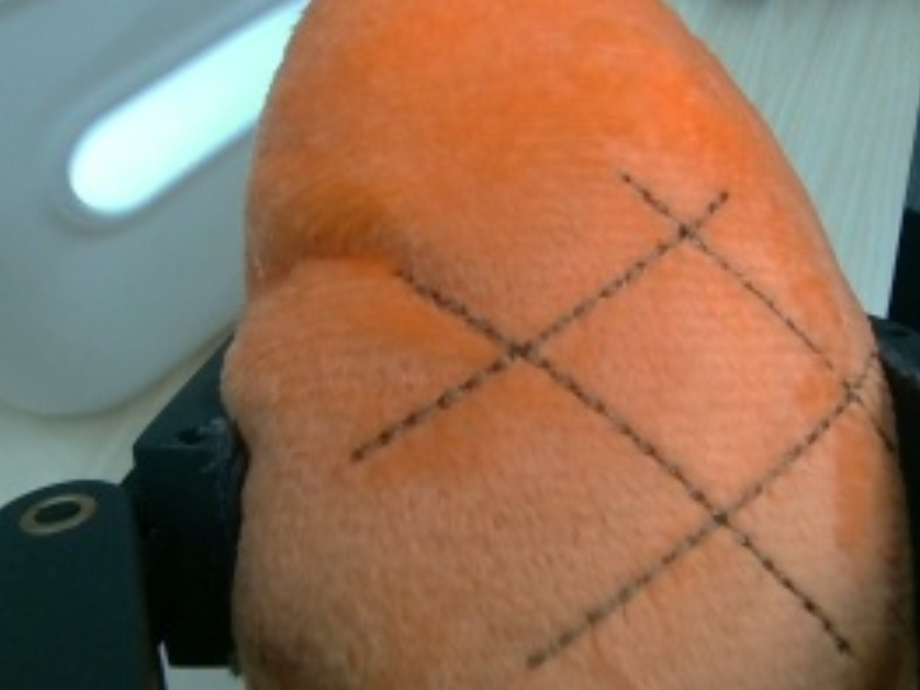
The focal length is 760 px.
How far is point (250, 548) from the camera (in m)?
0.066
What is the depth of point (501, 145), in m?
0.069
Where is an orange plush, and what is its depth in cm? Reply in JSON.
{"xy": [554, 390], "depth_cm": 6.3}
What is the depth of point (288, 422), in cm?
6.6
